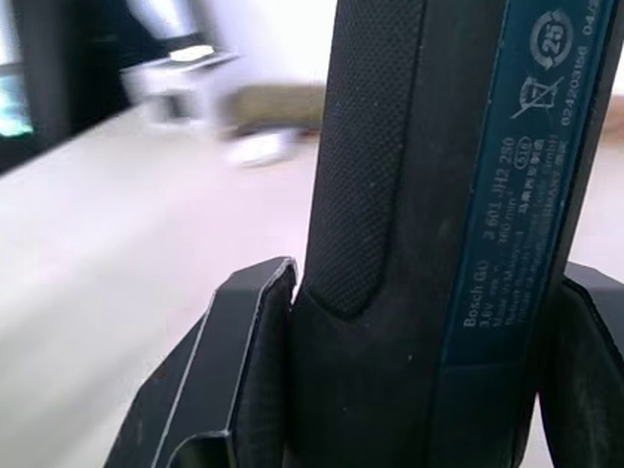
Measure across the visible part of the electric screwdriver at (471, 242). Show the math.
True size ≈ 3.2 cm
Edges: (311, 220), (565, 256)
Apparent size = √((565 - 311)² + (256 - 220)²) = 257 px
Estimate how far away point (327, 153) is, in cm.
7.3
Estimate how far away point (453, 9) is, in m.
0.060
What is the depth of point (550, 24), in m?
0.060
